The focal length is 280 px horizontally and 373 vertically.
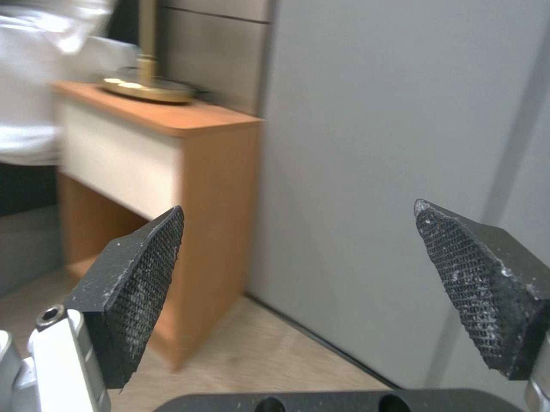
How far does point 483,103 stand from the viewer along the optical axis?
1.838 feet

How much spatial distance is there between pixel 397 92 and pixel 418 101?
49mm

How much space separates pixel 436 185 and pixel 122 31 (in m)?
0.84

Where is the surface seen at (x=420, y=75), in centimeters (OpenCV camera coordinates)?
(31.8, -21.6, 60.5)

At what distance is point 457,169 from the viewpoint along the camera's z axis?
616mm

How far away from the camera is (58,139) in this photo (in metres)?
0.64

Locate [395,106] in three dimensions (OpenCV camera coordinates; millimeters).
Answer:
(281, -177, 649)

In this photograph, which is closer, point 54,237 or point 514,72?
point 514,72

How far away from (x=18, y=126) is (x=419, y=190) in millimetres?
888

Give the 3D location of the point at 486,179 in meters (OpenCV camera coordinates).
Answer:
(0.454, -0.044, 0.593)

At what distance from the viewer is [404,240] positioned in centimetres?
71.7

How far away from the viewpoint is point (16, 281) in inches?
26.75

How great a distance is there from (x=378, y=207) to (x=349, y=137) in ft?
0.52

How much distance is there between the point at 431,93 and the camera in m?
0.60

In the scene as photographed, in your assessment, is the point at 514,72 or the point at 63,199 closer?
the point at 514,72

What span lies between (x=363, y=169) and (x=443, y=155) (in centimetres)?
18.0

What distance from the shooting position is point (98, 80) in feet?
2.22

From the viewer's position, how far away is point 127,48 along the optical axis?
2.358 ft

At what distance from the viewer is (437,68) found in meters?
0.58

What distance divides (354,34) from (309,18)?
11.6 cm
